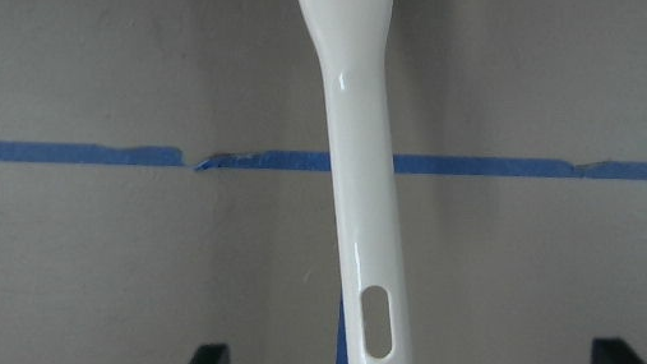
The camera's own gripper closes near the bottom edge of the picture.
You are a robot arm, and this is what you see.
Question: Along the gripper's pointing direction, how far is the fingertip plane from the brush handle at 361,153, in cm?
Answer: Still 6.7 cm.

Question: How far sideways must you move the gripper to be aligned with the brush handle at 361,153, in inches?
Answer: Approximately 0.5 in to the left.

